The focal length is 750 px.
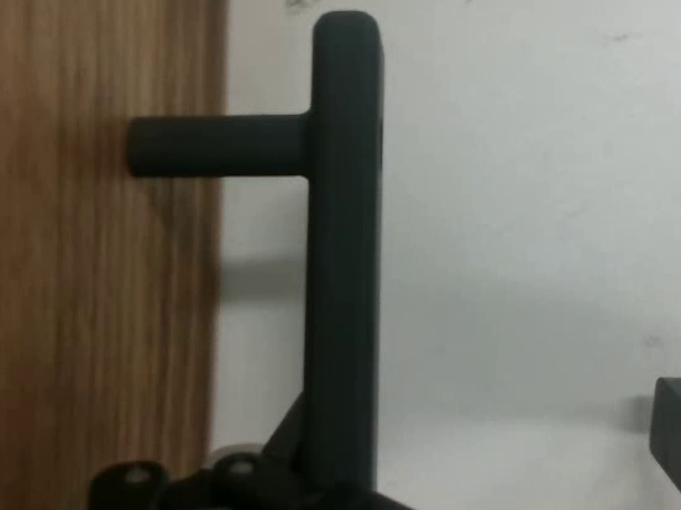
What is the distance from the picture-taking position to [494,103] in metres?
0.227

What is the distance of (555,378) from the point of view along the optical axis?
0.216m

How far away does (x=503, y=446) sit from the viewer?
0.712 feet

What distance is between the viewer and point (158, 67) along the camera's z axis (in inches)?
7.73

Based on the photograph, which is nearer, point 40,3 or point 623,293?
point 40,3

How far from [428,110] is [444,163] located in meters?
0.017

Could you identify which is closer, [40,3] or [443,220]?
[40,3]

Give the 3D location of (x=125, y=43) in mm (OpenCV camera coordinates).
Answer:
(-51, -50, 179)

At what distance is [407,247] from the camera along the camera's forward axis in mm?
228

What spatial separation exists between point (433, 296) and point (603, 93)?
78 millimetres

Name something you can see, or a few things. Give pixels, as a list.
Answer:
- black drawer handle (339, 275)

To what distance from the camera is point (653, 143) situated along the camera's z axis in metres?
0.217

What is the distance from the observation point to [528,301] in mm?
219

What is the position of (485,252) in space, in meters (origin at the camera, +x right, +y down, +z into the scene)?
(0.043, -0.001, 0.223)

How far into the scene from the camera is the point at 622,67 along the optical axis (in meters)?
0.221

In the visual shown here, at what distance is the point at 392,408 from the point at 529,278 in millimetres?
57

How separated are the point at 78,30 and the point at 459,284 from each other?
0.124 m
